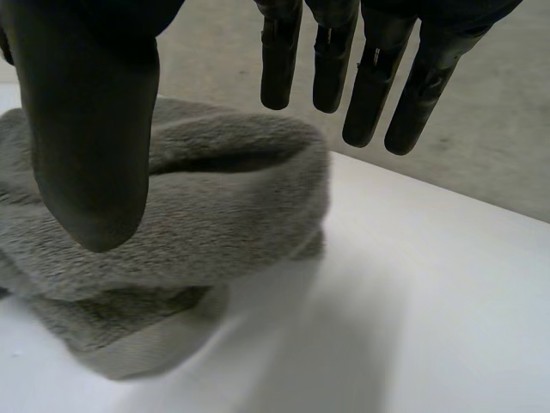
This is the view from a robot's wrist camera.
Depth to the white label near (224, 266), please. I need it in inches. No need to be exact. Can't see any white label
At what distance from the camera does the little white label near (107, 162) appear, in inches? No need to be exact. Not in the image
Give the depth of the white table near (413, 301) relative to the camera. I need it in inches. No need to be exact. 13
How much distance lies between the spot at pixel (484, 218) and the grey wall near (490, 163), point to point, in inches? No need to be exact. 4
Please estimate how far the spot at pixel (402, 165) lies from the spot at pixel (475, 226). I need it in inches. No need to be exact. 7
